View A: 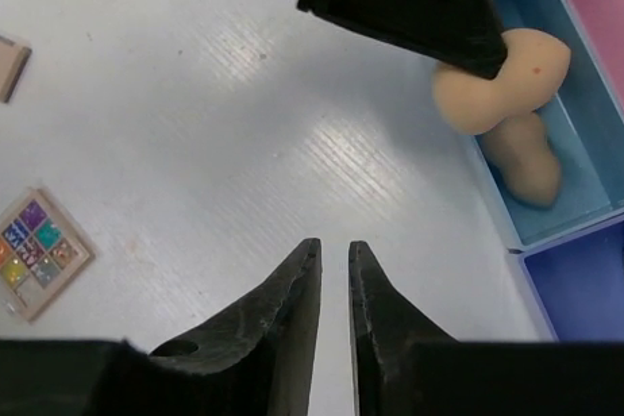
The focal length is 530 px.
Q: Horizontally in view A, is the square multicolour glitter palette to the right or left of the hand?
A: Left
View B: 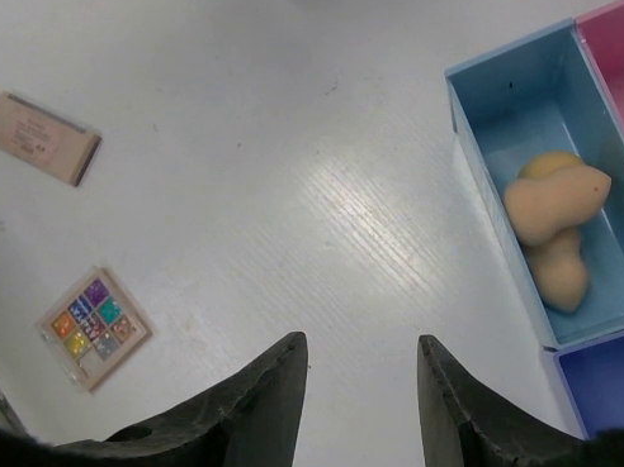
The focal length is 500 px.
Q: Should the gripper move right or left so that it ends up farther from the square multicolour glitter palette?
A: Right
